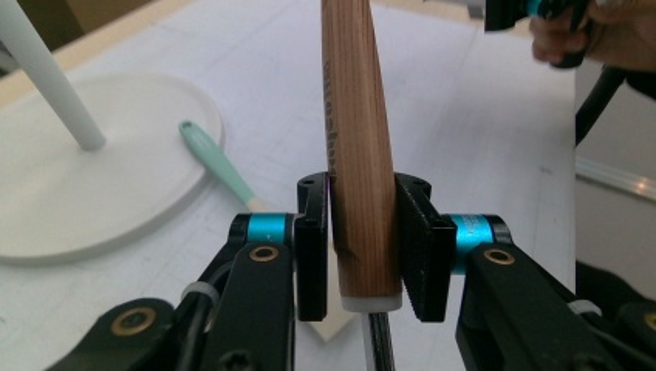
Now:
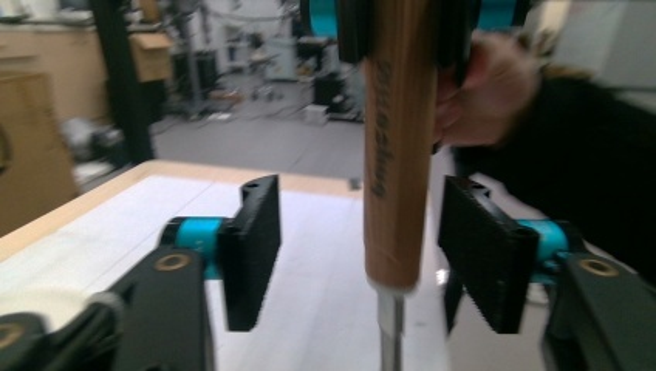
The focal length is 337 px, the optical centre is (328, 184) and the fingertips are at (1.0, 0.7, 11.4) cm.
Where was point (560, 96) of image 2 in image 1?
out of view
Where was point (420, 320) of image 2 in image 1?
[545, 166]
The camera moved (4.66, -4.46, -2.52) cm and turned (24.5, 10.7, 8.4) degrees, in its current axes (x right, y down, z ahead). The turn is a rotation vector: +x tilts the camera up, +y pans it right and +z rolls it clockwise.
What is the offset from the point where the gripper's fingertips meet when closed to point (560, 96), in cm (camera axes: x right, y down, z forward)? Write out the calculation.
In image 1: out of view, so can't triangulate
Estimated depth: about 23.0 cm
Right of the camera: about 16.1 cm
Down from the camera: about -6.1 cm
From the fingertips = (right, down, depth) - fingertips = (16.1, -6.1, 23.0) - (1.0, 0.7, 11.4) = (15.1, -6.8, 11.6) cm
Between the fingers? no
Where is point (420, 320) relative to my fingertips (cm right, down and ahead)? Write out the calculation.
In image 1: (545, 166)
Lens distortion: small
Corrected for the turn = (545, 166) rotated by (-24.5, -10.7, -8.4) degrees = (478, 284)
Disparity in x = 478 - 420 = 58 px
Pixels from centre = 478 - 328 = 150 px
Depth = (focal length * move right - pixels from centre * move ahead) / disparity = (337 * 4.66 - 150 * (-2.52)) / 58 = (1570.42 - (-378)) / 58 = 1948.42 / 58 = 33.6 cm
Right of the camera = (x - centre x) * depth / focal length = (420 - 328) * 33.6 / 337 = 9.2 cm
Down from the camera = (y - centre y) * depth / focal length = (320 - 184) * 33.6 / 337 = 13.6 cm
From the fingertips = (right, down, depth) - fingertips = (9.2, 13.6, 33.6) - (1.0, 0.7, 11.4) = (8.2, 12.9, 22.2) cm
Between the fingers? no
